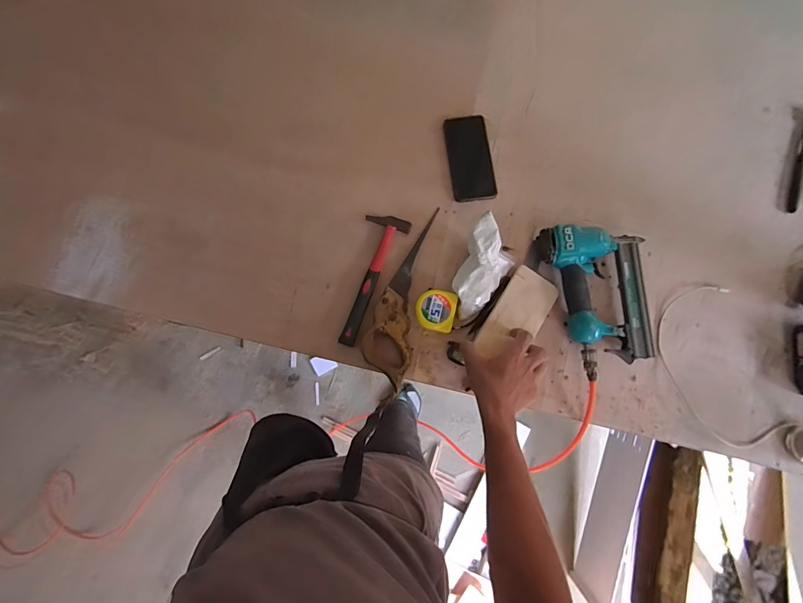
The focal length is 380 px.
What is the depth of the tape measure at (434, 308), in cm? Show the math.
Edge pixels: (436, 289), (436, 332)
Real size across the line of sight ≈ 7.2 cm
Size in the image = 332 - 289 = 43 px
Distance from the camera = focal length * real size / size in the image = 380 * 7.2 / 43 = 63.6 cm
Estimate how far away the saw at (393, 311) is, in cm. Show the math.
Edge pixels: (428, 221), (396, 390)
Real size across the line of sight ≈ 29.4 cm
Size in the image = sqrt((428 - 396)^2 + (390 - 221)^2) = 172 px
Distance from the camera = focal length * real size / size in the image = 380 * 29.4 / 172 = 65.0 cm
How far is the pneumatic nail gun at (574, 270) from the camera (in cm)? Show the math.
Edge pixels: (588, 226), (588, 373)
Real size across the line of sight ≈ 24.4 cm
Size in the image = 373 - 226 = 147 px
Distance from the camera = focal length * real size / size in the image = 380 * 24.4 / 147 = 63.1 cm
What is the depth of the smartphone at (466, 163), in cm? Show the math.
Edge pixels: (463, 116), (477, 200)
Real size across the line of sight ≈ 15.8 cm
Size in the image = sqrt((477 - 463)^2 + (200 - 116)^2) = 85 px
Distance from the camera = focal length * real size / size in the image = 380 * 15.8 / 85 = 70.6 cm
